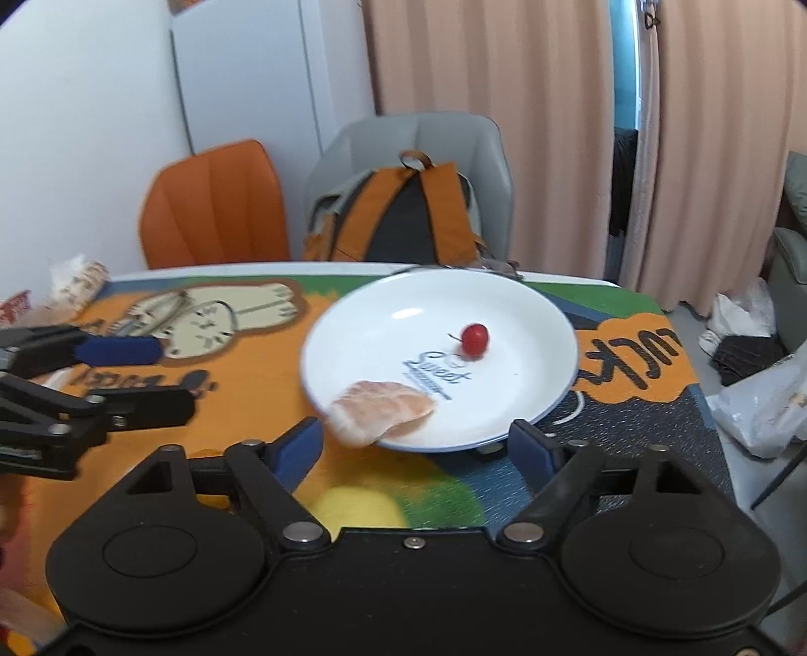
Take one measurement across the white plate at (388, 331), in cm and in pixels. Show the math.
Physical span ≈ 19.7 cm
Opposite edges: (301, 360), (577, 360)
Span in the image = 577 − 301 = 276 px
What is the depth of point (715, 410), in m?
0.969
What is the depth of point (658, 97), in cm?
94.5
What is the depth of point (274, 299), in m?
0.428
